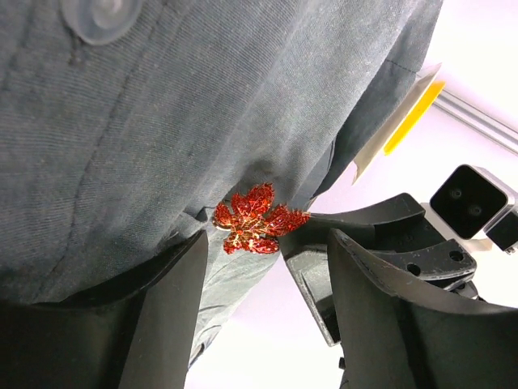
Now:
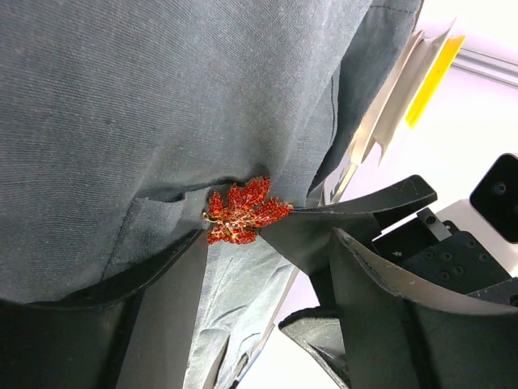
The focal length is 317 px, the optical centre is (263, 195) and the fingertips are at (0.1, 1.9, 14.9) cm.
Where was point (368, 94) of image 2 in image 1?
[367, 132]
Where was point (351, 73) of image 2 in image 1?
[354, 111]
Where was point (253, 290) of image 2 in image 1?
[236, 295]
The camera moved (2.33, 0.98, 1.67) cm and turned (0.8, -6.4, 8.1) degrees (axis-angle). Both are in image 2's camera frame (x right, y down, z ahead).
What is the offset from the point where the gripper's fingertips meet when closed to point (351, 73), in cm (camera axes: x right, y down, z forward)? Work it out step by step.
Same point in image 1: (354, 111)
Lens distortion: small
Without the rotation = (354, 111) rotated by (-0.8, 6.4, -8.1) degrees = (380, 98)
Parallax in x = 380 − 351 = 29 px
Pixels from centre = 380 − 263 = 117 px
Depth = (focal length × move right − pixels from centre × move ahead) / parallax = (317 × 2.33 − 117 × 1.67) / 29 = (738.61 − 195.39) / 29 = 543.22 / 29 = 18.7 cm
Right of the camera = (x − centre x) × depth / focal length = (351 − 263) × 18.7 / 317 = 5.2 cm
Down from the camera = (y − centre y) × depth / focal length = (73 − 195) × 18.7 / 317 = -7.2 cm
From the fingertips = (right, down, depth) − fingertips = (5.2, -7.2, 18.7) − (0.1, 1.9, 14.9) = (5.1, -9.1, 3.8) cm
Between the fingers? no
